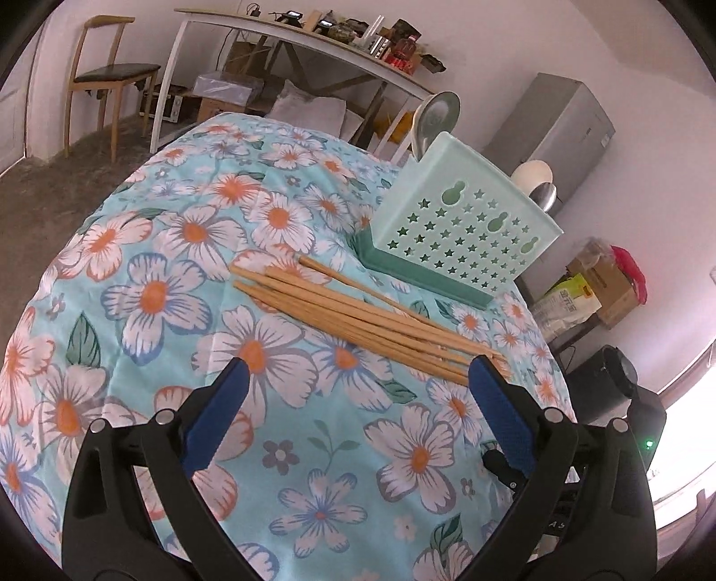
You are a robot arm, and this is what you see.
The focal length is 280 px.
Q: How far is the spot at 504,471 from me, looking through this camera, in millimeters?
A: about 147 millimeters
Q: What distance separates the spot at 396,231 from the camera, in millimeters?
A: about 238 millimeters
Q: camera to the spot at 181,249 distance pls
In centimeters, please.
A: about 14.8 centimeters
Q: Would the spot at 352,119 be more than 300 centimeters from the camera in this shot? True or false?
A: false
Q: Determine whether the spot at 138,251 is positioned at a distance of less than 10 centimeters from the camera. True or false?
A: false
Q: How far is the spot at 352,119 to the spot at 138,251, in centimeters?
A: about 156.2 centimeters
